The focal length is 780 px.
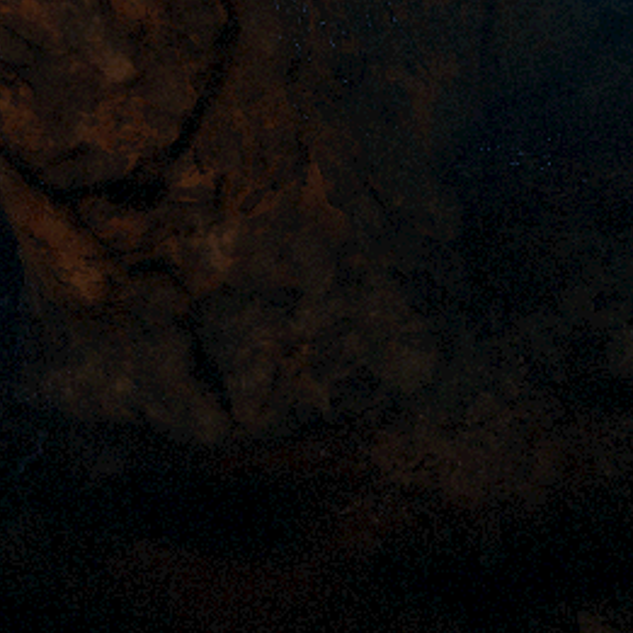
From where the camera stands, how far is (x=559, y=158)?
4.30 metres

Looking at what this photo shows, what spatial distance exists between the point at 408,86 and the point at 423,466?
251 cm

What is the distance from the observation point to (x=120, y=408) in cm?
364

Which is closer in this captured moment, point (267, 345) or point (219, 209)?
point (219, 209)

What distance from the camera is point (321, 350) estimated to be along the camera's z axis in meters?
3.33

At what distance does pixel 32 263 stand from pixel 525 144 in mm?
3058

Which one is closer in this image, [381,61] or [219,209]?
[219,209]

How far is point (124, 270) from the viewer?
318cm

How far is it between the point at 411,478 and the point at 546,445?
1.76 ft

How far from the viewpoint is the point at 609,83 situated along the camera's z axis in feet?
16.8

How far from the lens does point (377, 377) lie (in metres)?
3.36

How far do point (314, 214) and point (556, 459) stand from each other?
4.41 ft

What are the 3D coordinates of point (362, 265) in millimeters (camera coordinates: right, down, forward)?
(197, -229, 3351)

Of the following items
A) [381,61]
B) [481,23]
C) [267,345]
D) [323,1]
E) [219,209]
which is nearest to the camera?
[219,209]

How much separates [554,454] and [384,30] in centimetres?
286

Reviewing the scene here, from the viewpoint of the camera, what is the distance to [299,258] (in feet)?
10.7

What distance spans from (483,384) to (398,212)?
2.84 ft

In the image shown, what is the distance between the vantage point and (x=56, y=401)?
3.80 m

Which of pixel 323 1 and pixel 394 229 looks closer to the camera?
pixel 394 229

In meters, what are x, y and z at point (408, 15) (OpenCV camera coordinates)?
(0.59, -1.96, 4.93)

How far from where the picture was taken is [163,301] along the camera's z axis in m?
3.33

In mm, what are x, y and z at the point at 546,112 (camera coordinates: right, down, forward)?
(1521, -1360, 5099)

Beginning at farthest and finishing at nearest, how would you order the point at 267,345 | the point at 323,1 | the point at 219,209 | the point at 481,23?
the point at 481,23
the point at 323,1
the point at 267,345
the point at 219,209
